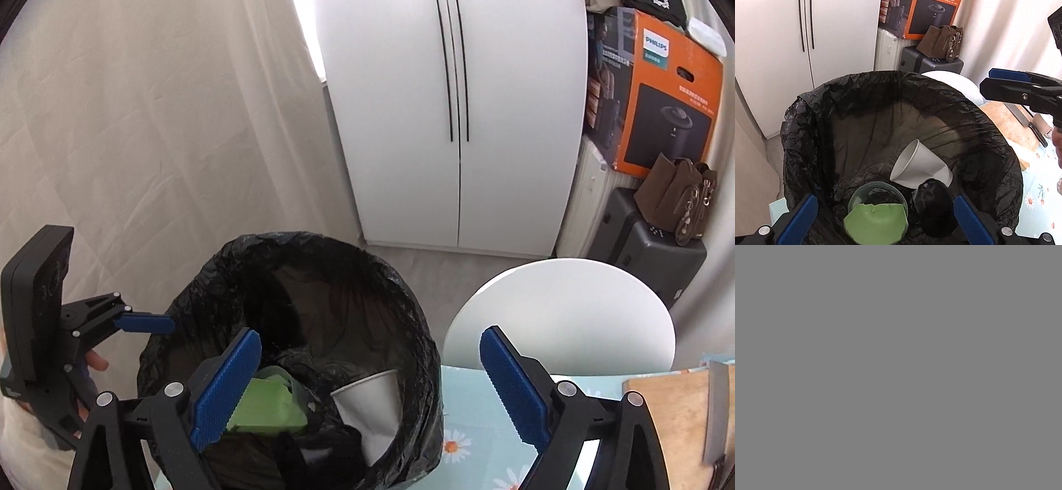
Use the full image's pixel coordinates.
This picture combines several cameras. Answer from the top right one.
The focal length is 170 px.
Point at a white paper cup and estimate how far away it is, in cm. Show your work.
Position in the image: (921, 164)
Endpoints: (908, 187), (937, 155)
Size in pixels = sqrt((937 - 908)^2 + (187 - 155)^2) = 43 px
Actual size ≈ 7.0 cm
Distance from the camera = focal length * actual size / size in pixels = 170 * 7.0 / 43 = 27.7 cm
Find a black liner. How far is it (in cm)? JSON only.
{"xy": [885, 78], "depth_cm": 21.1}
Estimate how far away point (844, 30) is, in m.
0.874
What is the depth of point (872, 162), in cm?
30.9
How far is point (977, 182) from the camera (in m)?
0.211
